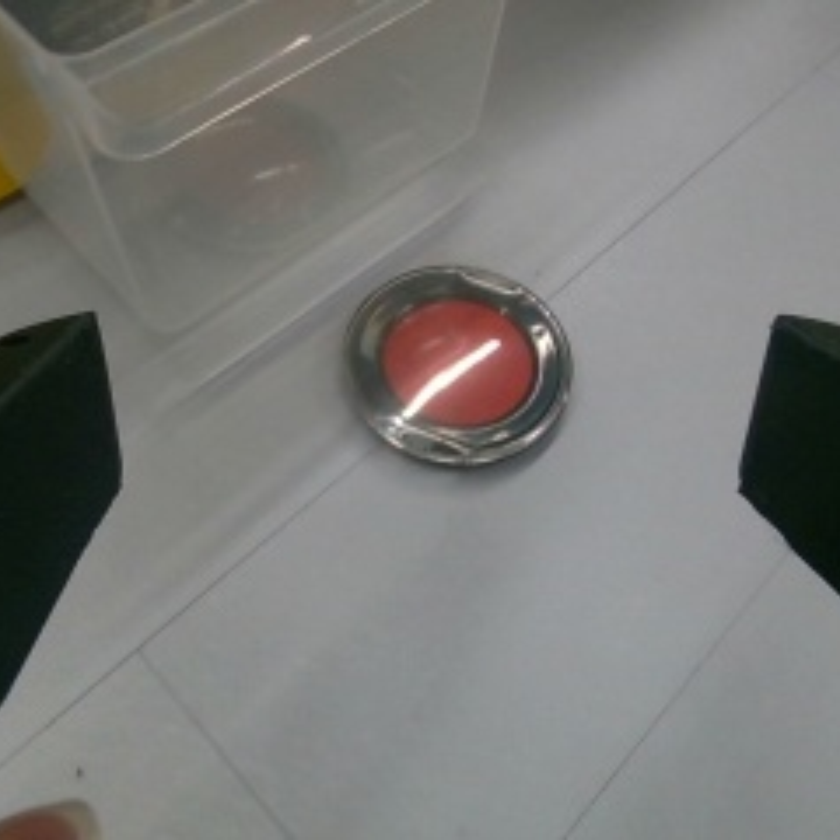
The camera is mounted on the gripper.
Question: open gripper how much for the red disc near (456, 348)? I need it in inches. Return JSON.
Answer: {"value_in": 1.6}

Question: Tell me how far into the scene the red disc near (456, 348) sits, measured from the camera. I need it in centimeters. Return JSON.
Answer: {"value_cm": 21.0}

